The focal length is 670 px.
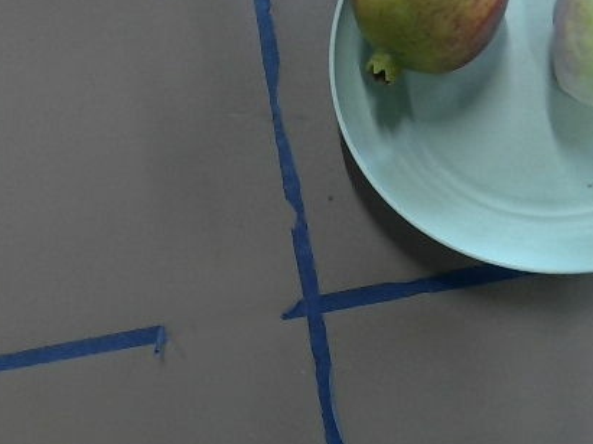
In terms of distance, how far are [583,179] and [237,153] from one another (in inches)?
7.50

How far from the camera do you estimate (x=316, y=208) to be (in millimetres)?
378

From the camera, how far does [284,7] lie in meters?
0.395

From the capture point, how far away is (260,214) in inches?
15.18

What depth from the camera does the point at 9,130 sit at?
0.431 metres

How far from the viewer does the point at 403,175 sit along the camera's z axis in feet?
1.150

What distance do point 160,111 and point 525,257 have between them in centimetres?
22.7

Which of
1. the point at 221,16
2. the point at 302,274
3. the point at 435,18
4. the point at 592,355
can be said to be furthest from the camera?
the point at 221,16

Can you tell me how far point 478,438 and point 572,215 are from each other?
0.411 feet

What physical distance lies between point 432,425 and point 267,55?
0.229m

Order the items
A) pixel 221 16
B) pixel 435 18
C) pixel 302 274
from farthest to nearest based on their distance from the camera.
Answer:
pixel 221 16, pixel 302 274, pixel 435 18

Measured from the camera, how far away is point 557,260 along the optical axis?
0.321 m

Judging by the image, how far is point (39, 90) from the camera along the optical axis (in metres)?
0.428

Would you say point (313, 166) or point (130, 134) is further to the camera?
point (130, 134)

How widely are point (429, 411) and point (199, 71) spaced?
0.776ft

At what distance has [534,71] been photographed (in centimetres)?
35.3

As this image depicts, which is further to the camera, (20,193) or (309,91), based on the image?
(20,193)

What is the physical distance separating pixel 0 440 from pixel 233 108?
9.74 inches

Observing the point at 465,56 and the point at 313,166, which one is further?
the point at 313,166

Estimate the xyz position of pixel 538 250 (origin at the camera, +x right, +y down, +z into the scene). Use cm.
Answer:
(11.9, 1.4, 32.7)

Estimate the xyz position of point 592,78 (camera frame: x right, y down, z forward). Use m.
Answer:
(0.132, -0.064, 0.296)

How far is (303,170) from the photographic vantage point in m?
0.382

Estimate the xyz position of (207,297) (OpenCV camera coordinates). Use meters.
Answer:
(-0.052, 0.044, 0.388)
